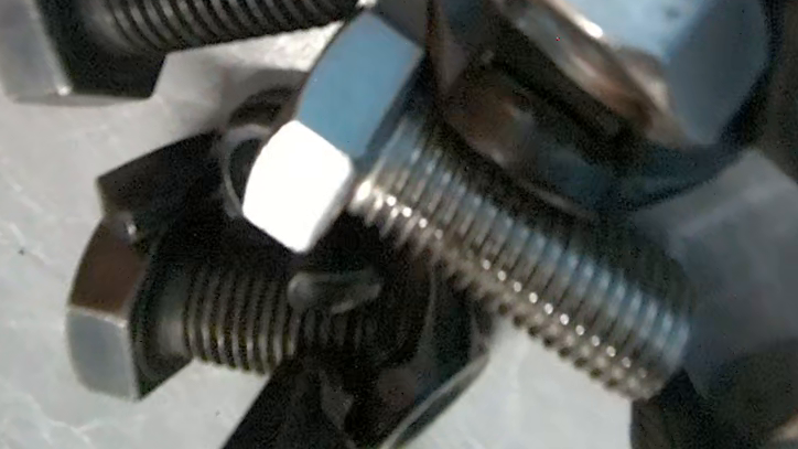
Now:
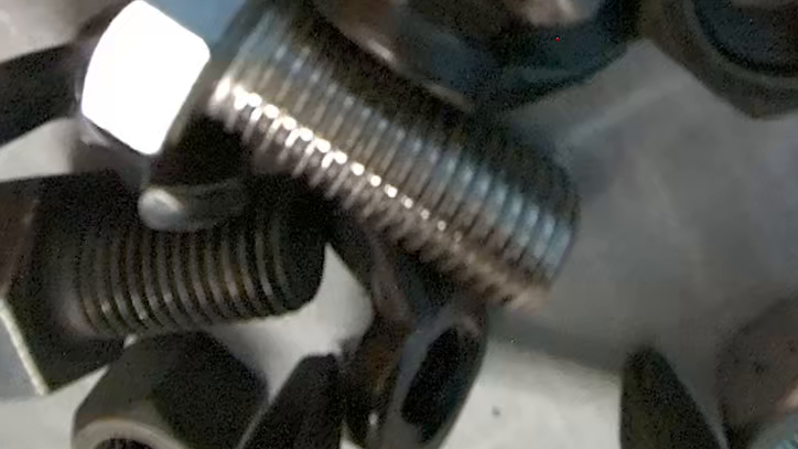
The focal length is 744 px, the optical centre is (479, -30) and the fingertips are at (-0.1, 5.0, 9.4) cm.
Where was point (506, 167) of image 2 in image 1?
[624, 264]
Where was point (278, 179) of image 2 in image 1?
[409, 265]
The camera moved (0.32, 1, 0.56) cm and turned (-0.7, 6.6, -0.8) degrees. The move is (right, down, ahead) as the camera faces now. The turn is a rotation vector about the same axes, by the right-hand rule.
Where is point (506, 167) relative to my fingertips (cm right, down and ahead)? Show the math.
In image 1: (624, 264)
Lens distortion: small, but non-square pixels can throw off triangulation
Estimated depth ~ 7.6 cm
Right of the camera = (x - centre x) * depth / focal length = (506 - 479) * 7.6 / 744 = 0.3 cm
Down from the camera = (y - centre y) * depth / focal length = (167 - (-30)) * 7.6 / 744 = 2.0 cm
From the fingertips = (right, down, depth) - fingertips = (0.3, 2.0, 7.6) - (-0.1, 5.0, 9.4) = (0.4, -3.0, -1.8) cm
Between the fingers? no
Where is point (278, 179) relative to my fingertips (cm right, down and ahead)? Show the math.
In image 1: (409, 265)
Lens distortion: small, but non-square pixels can throw off triangulation
Estimated depth ~ 8.4 cm
Right of the camera ~ -2.3 cm
Down from the camera ~ 2.2 cm
From the fingertips = (right, down, depth) - fingertips = (-2.3, 2.2, 8.4) - (-0.1, 5.0, 9.4) = (-2.2, -2.8, -1.0) cm
Between the fingers? no
